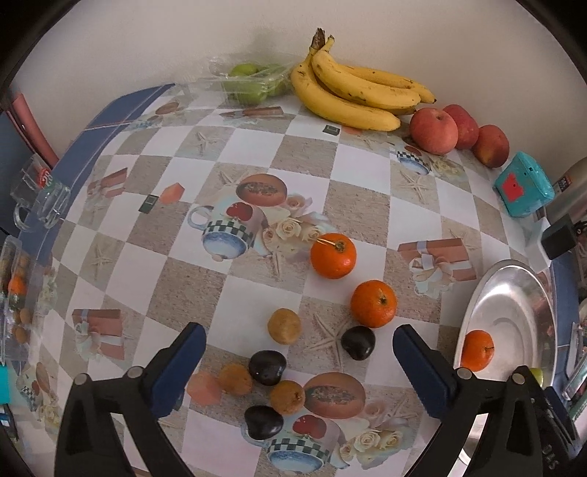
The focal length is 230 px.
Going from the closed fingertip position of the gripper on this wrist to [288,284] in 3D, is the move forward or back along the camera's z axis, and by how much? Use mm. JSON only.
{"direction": "forward", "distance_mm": 55}

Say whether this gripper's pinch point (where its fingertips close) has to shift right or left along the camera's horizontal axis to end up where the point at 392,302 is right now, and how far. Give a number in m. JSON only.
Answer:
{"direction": "right", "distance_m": 0.071}

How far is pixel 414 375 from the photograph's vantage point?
0.261ft

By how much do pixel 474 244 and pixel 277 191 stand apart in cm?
23.4

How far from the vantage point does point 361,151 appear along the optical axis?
9.57 inches

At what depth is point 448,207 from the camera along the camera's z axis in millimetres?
221

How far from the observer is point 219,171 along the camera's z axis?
228 mm

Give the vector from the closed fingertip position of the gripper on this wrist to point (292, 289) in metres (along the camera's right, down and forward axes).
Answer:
(-0.003, -0.009, 0.054)

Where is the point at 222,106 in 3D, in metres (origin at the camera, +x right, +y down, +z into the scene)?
(-0.119, -0.241, 0.284)

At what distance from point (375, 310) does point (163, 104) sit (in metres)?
0.481

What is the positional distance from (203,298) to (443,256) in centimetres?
23.4

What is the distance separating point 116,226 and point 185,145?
13.5cm

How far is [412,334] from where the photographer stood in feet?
0.304

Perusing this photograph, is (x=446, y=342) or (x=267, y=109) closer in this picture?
(x=446, y=342)

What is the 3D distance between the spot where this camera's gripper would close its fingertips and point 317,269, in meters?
0.053

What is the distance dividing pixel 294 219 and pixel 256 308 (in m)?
0.088

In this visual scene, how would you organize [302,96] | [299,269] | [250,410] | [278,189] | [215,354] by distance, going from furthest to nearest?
[302,96] → [278,189] → [299,269] → [215,354] → [250,410]

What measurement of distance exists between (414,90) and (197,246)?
0.355 m

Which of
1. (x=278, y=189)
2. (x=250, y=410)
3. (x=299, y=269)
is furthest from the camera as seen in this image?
(x=278, y=189)

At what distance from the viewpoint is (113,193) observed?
21.8 centimetres

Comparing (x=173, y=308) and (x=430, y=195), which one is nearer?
(x=173, y=308)

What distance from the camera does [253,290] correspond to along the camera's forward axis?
18.3 cm

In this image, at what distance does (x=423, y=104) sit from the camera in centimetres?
25.6

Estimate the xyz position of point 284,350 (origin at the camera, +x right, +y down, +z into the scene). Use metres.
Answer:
(-0.010, 0.072, 0.165)

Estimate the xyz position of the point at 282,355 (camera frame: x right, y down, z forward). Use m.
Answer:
(-0.011, 0.070, 0.151)

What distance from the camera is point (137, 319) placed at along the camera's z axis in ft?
0.543

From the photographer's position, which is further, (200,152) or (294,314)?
(200,152)
